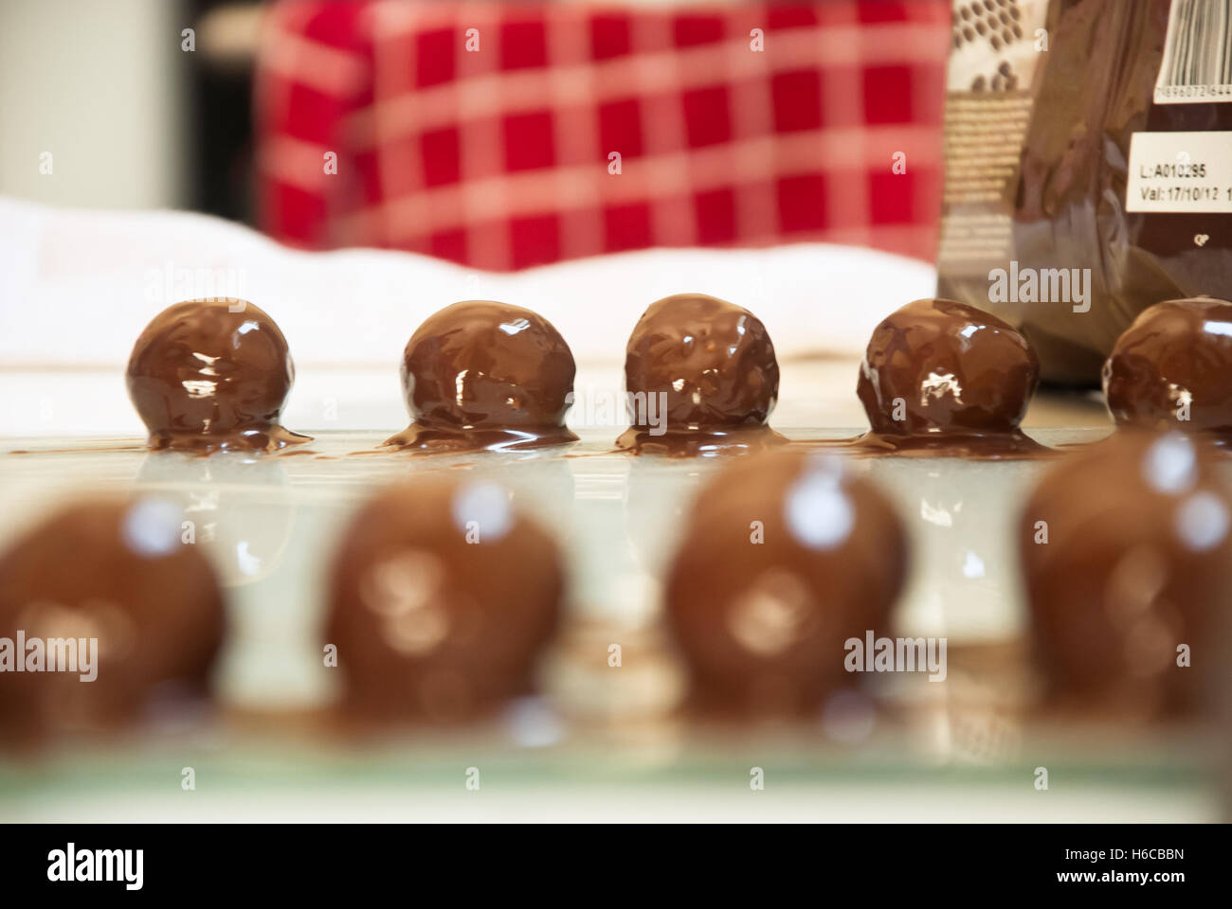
For the chocolate truffle @ column 780, row 580, is its width over 2 inches? Reply YES or NO.
NO.
